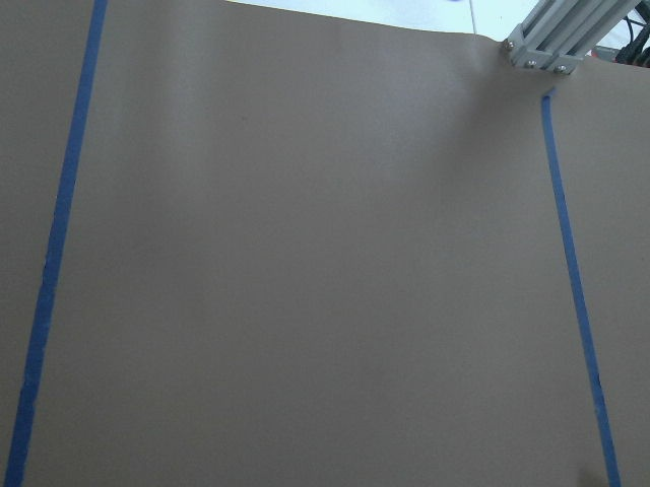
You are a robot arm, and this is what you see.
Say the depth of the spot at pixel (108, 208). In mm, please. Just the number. 331
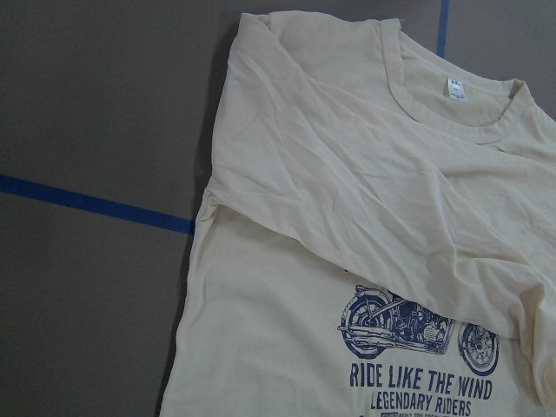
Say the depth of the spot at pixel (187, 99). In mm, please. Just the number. 292
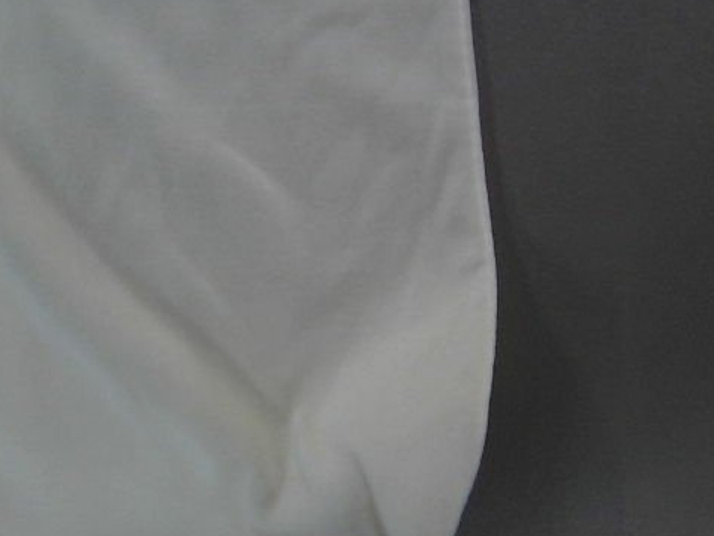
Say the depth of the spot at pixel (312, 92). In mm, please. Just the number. 161
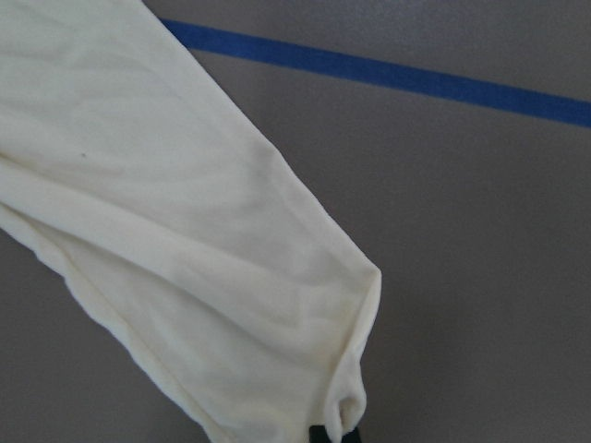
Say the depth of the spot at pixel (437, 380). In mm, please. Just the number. 200
